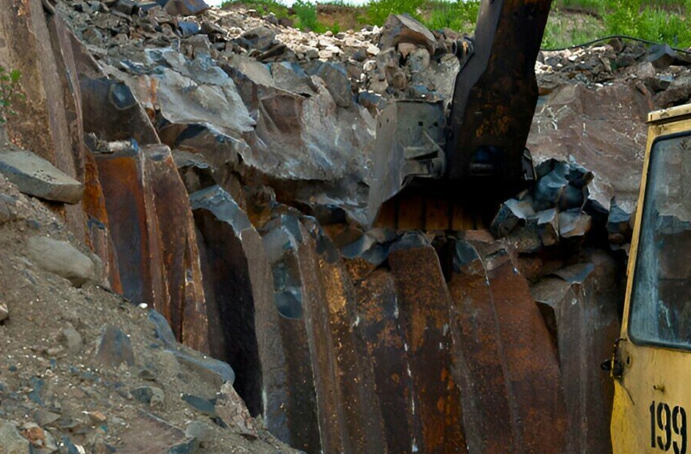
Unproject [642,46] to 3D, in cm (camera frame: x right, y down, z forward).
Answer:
(378, -230, 1173)

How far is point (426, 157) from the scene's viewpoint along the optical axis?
21.1 ft

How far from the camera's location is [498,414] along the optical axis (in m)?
6.84

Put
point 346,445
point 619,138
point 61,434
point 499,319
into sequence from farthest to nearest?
1. point 619,138
2. point 499,319
3. point 346,445
4. point 61,434

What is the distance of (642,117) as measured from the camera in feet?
32.6

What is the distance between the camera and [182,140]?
6.34 meters

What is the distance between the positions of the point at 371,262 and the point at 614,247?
2243mm

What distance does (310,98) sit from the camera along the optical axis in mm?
8037

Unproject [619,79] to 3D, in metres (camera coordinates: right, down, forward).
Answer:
(3.25, -1.75, 10.96)

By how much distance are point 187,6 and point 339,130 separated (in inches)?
93.8

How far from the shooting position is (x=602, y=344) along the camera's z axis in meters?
7.47

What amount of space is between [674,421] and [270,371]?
8.33 ft

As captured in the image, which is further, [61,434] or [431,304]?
[431,304]

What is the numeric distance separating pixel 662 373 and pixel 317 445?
7.93 ft

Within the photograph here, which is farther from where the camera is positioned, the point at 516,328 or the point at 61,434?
the point at 516,328

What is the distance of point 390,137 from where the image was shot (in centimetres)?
671

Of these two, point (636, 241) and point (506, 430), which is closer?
point (636, 241)

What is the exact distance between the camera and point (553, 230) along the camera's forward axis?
24.3 ft

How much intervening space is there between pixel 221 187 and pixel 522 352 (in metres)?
2.67

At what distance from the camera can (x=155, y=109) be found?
6560 millimetres

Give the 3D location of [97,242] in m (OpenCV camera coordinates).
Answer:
(-1.20, 0.08, 4.53)

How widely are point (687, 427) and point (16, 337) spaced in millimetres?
2474

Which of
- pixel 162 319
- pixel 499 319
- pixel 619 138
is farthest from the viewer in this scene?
pixel 619 138
